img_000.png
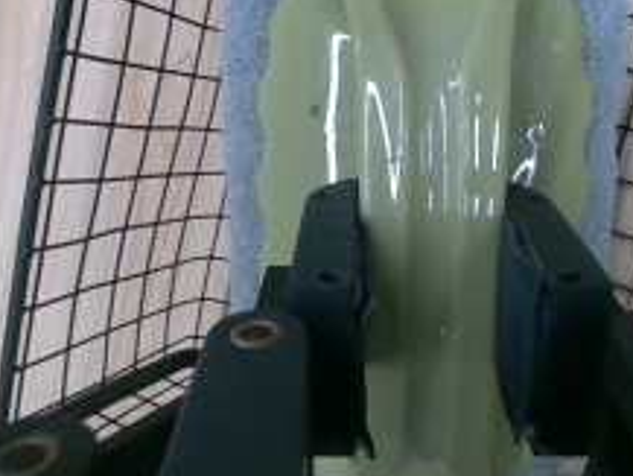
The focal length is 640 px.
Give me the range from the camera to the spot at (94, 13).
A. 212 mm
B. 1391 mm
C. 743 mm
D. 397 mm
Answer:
A.
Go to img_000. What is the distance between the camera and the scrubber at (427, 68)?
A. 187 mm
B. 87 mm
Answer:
B.
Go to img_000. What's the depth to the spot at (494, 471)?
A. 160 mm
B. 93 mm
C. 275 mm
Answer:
B.
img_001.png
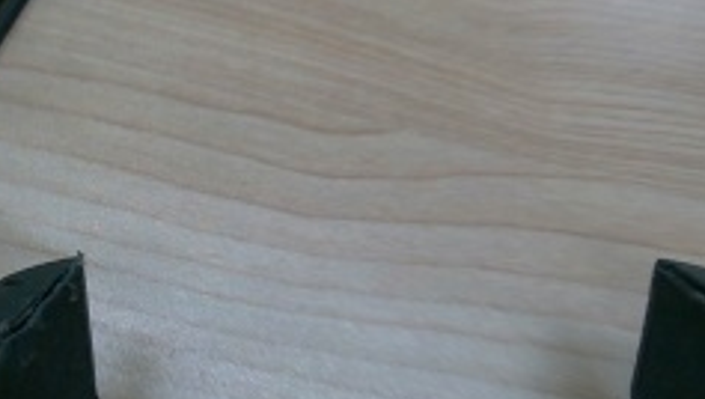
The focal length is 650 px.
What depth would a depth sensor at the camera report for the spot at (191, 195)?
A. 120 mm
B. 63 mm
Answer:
A.
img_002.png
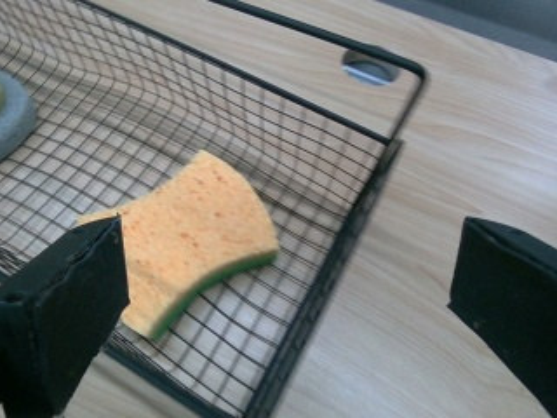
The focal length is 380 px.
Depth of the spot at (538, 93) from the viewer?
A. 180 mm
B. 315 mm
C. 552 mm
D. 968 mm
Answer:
B.
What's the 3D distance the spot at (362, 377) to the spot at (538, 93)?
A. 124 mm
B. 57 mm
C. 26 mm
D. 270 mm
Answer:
D.
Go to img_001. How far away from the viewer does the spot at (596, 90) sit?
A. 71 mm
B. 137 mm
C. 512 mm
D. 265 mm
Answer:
B.
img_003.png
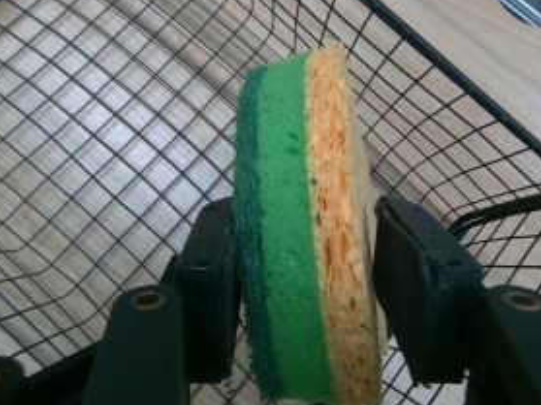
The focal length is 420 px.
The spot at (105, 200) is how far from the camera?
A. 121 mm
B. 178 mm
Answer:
B.
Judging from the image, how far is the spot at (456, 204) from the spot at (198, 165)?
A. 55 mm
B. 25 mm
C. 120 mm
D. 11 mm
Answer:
C.
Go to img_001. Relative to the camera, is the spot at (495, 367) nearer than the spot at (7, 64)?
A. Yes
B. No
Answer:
A.
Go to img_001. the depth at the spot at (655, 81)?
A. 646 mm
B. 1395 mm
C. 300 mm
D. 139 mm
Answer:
D.
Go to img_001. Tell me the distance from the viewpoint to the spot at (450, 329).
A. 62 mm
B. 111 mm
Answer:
B.
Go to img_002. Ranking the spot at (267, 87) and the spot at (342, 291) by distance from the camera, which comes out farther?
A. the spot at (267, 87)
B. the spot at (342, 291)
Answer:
B.
